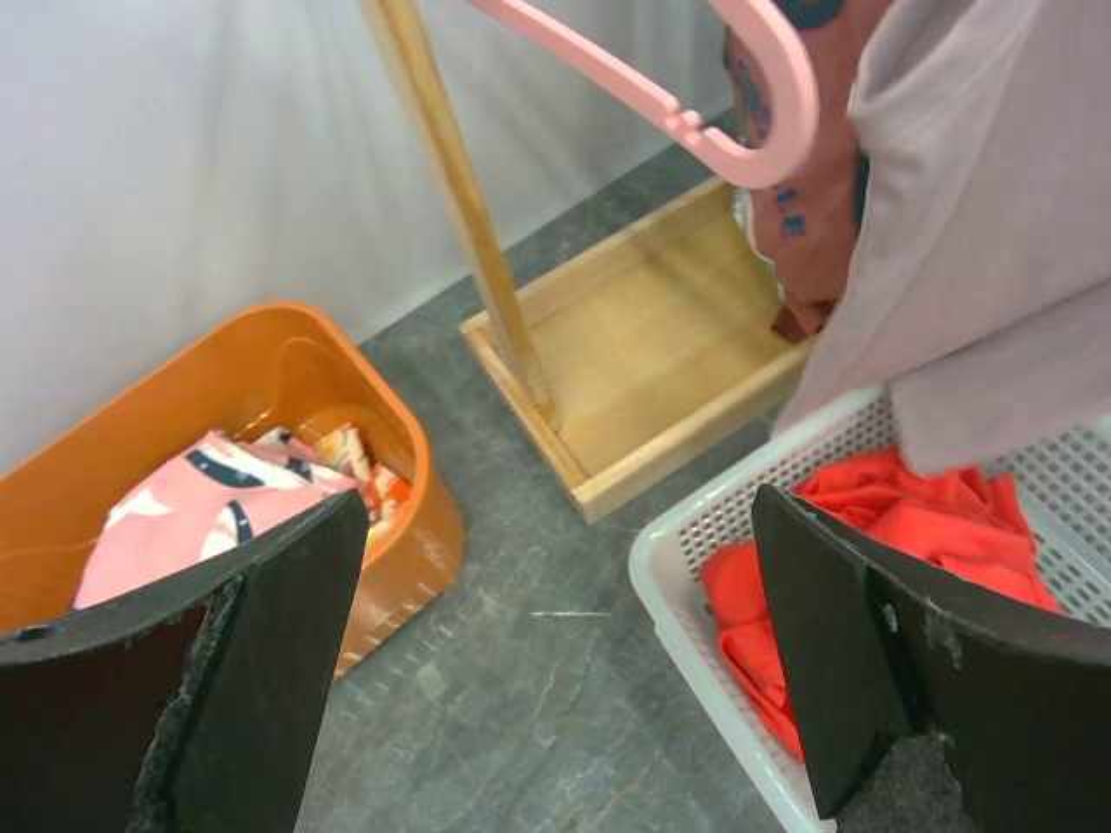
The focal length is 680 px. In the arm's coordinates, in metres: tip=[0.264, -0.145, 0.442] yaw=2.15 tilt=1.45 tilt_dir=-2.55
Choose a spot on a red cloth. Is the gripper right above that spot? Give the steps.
Red cloth: at (959, 521)
Where the gripper would land: (666, 746)
Offset right in the image ≈ 0.213 m
Offset up in the image ≈ 0.120 m
Image right, in the arm's axes = (cos(yaw), sin(yaw)) = (cos(2.15), sin(2.15)) = (-0.547, 0.837)
Image up, in the arm's axes = (-sin(yaw), cos(yaw)) = (-0.837, -0.547)
Move = offset right × image right + offset up × image up = 0.213 × (-0.547, 0.837) + 0.120 × (-0.837, -0.547) = (-0.217, 0.113) m
New position = tip + move = (0.264, -0.145) + (-0.217, 0.113) = (0.047, -0.032) m
Distance to move = √((-0.217)² + 0.113²) = 0.245 m
Lined up (within 0.02 m)? 0.245 ≥ 0.02, so no
